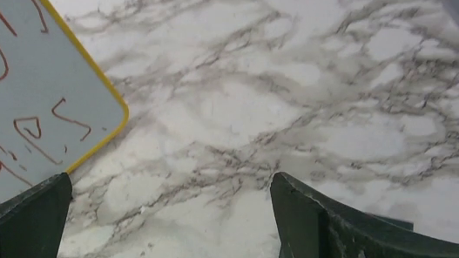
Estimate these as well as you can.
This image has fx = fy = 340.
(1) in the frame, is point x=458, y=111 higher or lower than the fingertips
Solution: Higher.
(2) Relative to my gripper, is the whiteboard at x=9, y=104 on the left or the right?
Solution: Left.
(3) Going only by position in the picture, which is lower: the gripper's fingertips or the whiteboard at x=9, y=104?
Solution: The gripper's fingertips.
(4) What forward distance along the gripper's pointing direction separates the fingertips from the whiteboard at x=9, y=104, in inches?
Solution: 5.3 in.
